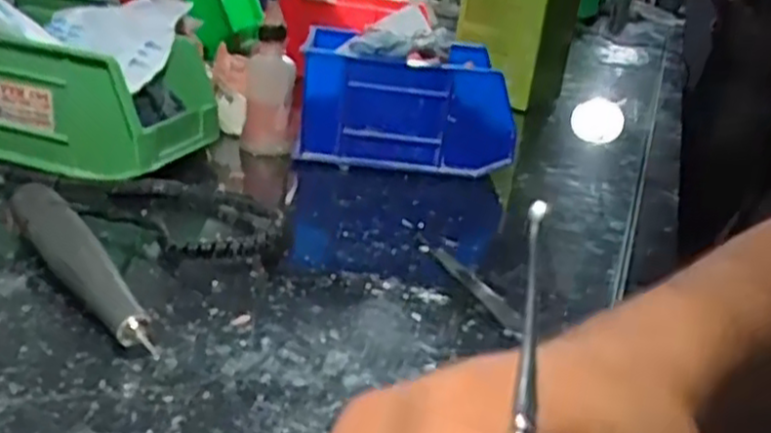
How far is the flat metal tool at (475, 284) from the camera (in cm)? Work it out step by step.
Edges: (417, 233), (521, 330)
True span across the line of sight ≈ 8.2 cm
Apparent span = √((521 - 417)² + (330 - 233)²) = 142 px
Focal length ≈ 760 px
Distance from the camera = focal length · true span / apparent span = 760 · 8.2 / 142 = 43.9 cm
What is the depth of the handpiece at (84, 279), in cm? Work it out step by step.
Edges: (6, 200), (158, 358)
True span across the line of sight ≈ 10.8 cm
Apparent span = √((158 - 6)² + (358 - 200)²) = 219 px
Distance from the camera = focal length · true span / apparent span = 760 · 10.8 / 219 = 37.5 cm
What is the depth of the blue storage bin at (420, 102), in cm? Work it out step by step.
Edges: (301, 103), (516, 127)
True span across the line of sight ≈ 17.8 cm
Apparent span = √((516 - 301)² + (127 - 103)²) = 216 px
Distance from the camera = focal length · true span / apparent span = 760 · 17.8 / 216 = 62.6 cm
